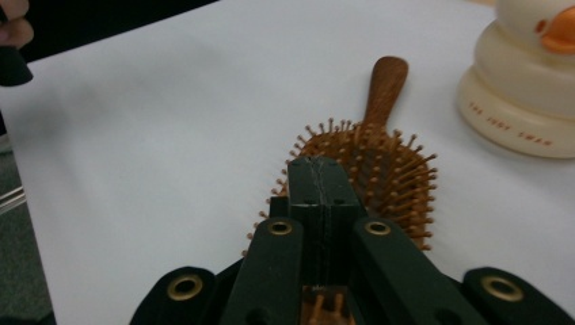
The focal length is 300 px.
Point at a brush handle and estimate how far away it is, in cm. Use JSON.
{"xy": [389, 68], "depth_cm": 25.2}
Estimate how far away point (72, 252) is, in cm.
17.7
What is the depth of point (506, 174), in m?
0.19
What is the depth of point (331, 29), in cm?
34.6
